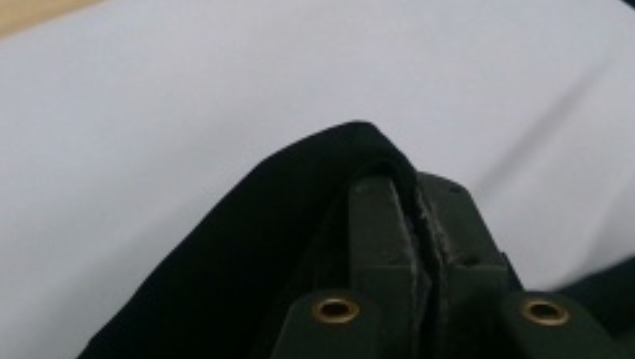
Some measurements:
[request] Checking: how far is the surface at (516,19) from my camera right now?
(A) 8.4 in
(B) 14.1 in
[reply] (B) 14.1 in
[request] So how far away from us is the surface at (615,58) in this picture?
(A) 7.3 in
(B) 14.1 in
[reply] (B) 14.1 in
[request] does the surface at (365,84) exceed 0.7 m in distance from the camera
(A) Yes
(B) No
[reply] (B) No
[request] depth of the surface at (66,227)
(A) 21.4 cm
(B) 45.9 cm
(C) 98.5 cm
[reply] (A) 21.4 cm
